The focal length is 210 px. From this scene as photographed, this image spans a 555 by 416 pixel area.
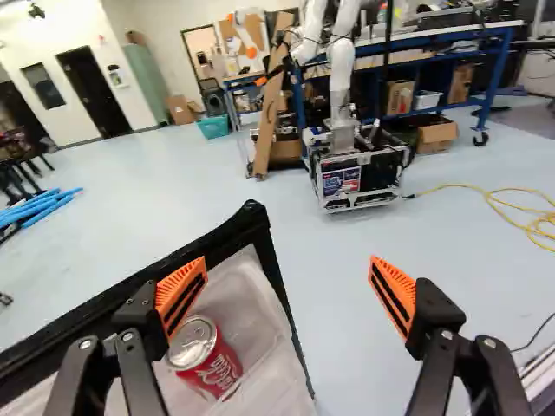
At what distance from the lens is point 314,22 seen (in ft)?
3.416

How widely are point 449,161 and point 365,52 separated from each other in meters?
1.232

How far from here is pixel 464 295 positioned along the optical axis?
953 millimetres

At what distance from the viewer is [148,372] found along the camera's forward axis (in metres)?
0.088

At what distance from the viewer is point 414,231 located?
1310 millimetres

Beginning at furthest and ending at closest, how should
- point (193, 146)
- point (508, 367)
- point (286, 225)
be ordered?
point (193, 146) > point (286, 225) > point (508, 367)

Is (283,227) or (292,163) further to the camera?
(292,163)

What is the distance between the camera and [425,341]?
0.109 m

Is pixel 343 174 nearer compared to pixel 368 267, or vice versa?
pixel 368 267

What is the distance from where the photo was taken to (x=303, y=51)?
1.068 m

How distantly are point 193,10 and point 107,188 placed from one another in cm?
472.2

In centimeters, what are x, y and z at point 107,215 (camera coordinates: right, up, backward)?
(-178.2, 1.7, -203.2)

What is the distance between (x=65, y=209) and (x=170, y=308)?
327.3 centimetres

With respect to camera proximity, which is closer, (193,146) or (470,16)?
(470,16)

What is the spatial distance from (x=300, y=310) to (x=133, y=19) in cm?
694.3

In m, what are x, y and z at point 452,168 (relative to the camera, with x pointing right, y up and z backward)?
(1.466, 0.430, -1.813)

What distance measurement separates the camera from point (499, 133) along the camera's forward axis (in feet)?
7.286

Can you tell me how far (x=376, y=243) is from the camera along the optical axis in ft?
4.194

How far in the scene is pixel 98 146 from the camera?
4837mm

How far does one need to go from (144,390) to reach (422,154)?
2.588m

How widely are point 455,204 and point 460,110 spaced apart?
2.530 meters

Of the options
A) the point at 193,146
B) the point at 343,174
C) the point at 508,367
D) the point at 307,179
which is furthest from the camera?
the point at 193,146

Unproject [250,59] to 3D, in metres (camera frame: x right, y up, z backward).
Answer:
(-0.741, 3.233, -4.196)
